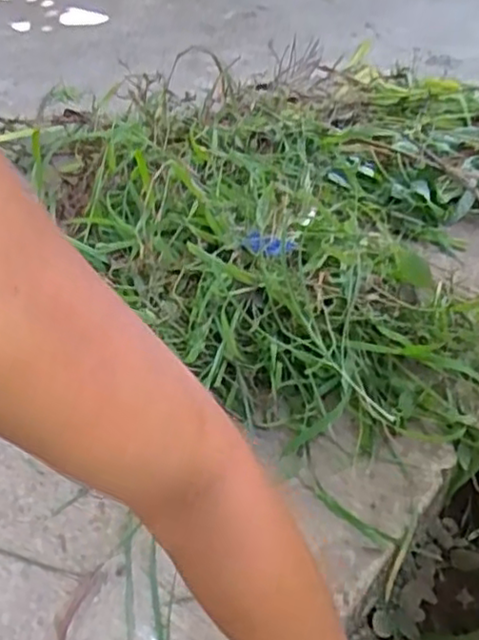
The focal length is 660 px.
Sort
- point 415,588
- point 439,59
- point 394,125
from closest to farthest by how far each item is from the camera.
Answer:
point 415,588, point 394,125, point 439,59

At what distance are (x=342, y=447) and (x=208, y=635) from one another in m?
0.221

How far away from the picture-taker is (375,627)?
2.118 feet

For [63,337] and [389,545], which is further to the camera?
[389,545]

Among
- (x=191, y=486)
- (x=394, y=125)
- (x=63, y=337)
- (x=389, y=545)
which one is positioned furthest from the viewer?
(x=394, y=125)

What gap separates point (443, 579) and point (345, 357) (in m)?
0.243

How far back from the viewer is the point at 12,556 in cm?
56.1

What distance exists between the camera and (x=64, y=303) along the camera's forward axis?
239 millimetres

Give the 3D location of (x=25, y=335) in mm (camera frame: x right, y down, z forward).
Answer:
(-72, 5, 220)

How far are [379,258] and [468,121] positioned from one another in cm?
57.9

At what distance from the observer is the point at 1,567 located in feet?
1.819

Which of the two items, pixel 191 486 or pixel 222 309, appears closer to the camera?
pixel 191 486

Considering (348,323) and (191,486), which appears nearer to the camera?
(191,486)

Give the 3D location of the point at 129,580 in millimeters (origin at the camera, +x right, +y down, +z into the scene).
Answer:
(-90, 211, 552)

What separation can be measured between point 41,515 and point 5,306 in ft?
1.418

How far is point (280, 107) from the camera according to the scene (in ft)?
3.770

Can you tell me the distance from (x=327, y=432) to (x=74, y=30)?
54.18 inches

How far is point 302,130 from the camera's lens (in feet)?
3.232

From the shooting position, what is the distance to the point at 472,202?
3.153ft

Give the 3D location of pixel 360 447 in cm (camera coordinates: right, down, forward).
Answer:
(11.7, 12.3, 65.8)

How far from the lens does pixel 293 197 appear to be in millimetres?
823

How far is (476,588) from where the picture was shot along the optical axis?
0.713 meters
